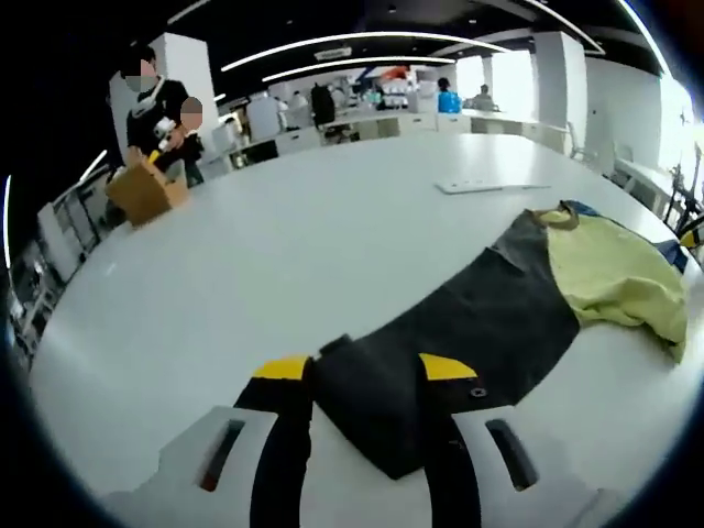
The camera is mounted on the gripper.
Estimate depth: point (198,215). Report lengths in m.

About 0.534 metres.

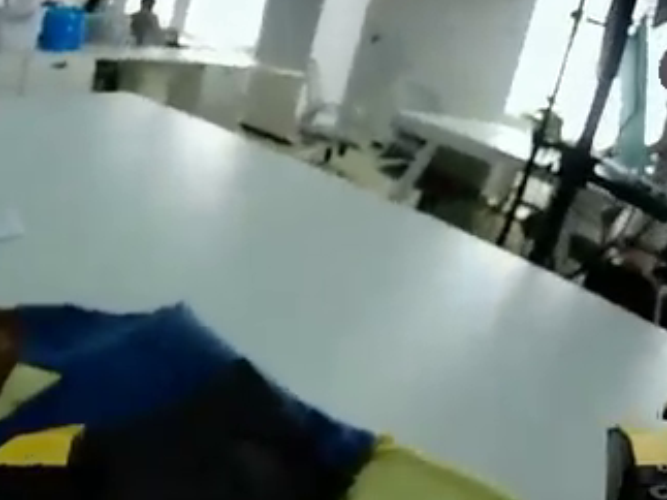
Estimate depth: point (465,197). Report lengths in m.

About 2.530 metres.

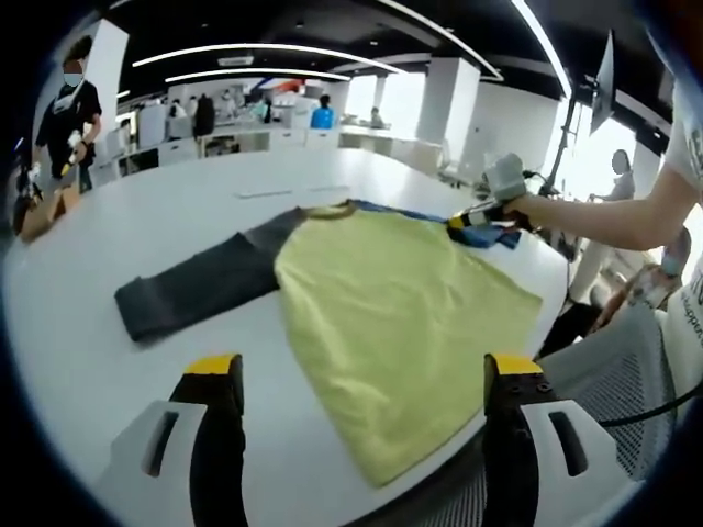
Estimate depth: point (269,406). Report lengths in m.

About 0.154 metres.

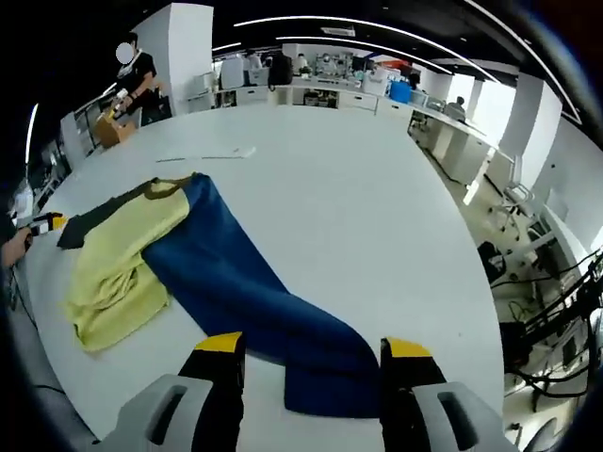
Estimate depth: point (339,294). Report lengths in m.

About 0.185 metres.

